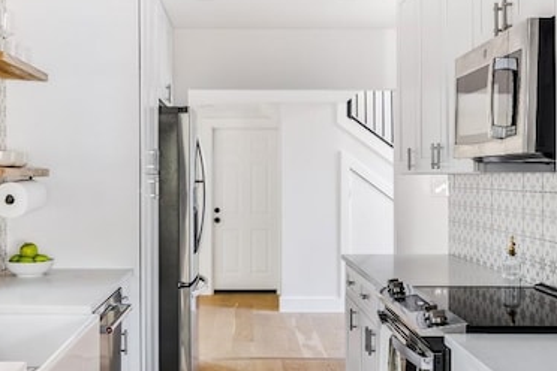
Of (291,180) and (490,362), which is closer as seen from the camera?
(490,362)

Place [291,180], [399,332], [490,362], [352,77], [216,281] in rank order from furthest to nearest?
[216,281]
[291,180]
[352,77]
[399,332]
[490,362]

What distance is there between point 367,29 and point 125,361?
3129 mm

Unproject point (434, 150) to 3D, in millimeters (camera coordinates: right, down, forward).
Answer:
(761, -173, 3461)

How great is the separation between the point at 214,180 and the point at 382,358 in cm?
541

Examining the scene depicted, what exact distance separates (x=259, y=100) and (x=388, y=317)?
357 cm

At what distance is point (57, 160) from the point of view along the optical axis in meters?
3.53

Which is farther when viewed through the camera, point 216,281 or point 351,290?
point 216,281

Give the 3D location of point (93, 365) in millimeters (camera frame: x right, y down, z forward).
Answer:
(-631, 616, 2332)

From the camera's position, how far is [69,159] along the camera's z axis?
139 inches

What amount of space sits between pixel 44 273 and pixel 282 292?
3749 mm

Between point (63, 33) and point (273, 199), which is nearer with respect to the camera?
point (63, 33)

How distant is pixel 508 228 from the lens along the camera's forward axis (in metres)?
3.34

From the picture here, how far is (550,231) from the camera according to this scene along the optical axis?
2906mm

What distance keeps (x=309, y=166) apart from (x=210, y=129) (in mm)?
1646

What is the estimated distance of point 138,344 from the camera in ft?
11.5

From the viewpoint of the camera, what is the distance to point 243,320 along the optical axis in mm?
6514

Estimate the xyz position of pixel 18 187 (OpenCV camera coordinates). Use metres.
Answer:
(-1.18, 0.01, 3.08)

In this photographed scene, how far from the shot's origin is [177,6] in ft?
14.7

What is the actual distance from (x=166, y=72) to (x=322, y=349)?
2.46 metres

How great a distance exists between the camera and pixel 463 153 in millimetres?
2741

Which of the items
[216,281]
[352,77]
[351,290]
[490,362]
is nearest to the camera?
[490,362]

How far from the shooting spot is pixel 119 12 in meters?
3.51
